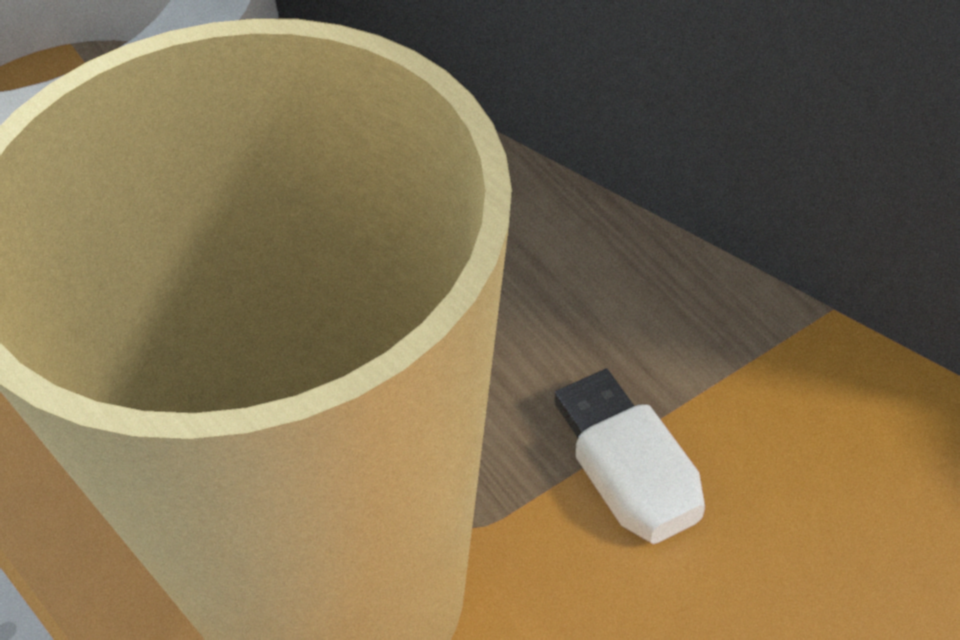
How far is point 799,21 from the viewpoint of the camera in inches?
8.50

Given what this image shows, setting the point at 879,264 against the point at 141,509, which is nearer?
the point at 141,509

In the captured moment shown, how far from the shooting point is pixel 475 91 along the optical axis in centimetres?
29.1

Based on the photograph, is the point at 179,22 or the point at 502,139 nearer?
the point at 179,22

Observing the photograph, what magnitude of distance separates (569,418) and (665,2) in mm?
81

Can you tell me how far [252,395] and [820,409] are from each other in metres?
0.112

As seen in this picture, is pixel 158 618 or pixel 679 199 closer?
pixel 158 618

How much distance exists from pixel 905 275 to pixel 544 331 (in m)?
0.072

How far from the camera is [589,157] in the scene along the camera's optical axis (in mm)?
279

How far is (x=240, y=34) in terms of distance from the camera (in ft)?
0.529

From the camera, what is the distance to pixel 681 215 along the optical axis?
0.271 meters

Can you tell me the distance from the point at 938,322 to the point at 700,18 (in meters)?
0.076

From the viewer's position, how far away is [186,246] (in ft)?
0.597

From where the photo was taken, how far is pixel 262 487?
133 millimetres

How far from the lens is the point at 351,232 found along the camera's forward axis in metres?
0.184

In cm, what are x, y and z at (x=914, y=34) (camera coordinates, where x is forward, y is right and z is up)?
(20.2, 7.1, 4.7)

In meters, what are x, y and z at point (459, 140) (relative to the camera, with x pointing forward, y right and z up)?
(0.153, -0.003, 0.022)
